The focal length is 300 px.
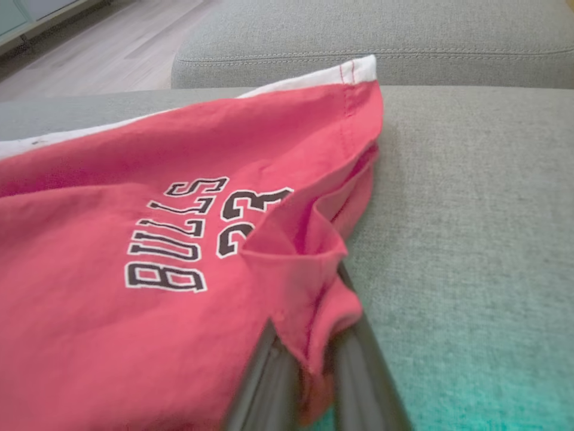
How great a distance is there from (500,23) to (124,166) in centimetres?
39.4

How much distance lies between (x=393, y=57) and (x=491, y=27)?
0.107 metres

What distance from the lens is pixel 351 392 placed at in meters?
0.053

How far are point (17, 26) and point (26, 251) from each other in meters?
2.463

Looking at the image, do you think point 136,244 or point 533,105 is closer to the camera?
point 136,244

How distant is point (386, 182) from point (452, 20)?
0.316 metres

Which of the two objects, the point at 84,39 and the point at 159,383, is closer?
the point at 159,383

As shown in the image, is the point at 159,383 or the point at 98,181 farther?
the point at 98,181

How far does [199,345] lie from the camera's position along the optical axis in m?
0.077

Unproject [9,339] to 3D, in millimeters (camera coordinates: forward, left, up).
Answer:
(86, 80, -35)

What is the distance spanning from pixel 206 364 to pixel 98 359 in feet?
0.098

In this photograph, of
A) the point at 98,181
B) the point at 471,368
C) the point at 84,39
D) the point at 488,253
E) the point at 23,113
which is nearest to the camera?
the point at 471,368

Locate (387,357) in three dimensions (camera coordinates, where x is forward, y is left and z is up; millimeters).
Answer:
(76, -28, -39)

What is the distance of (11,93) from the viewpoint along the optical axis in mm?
1581

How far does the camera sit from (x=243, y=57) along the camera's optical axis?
1.290 feet

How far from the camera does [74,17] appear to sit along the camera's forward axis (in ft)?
7.306

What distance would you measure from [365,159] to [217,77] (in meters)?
0.349

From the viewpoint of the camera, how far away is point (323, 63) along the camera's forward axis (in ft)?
1.175

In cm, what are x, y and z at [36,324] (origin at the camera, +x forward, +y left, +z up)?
(8.8, 7.3, -3.2)

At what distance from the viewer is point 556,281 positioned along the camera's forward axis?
0.263ft

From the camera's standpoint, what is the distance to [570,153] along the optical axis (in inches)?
4.69

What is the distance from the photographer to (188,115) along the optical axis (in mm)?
136

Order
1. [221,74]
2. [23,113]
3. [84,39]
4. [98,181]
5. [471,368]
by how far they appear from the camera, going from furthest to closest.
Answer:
1. [84,39]
2. [221,74]
3. [23,113]
4. [98,181]
5. [471,368]
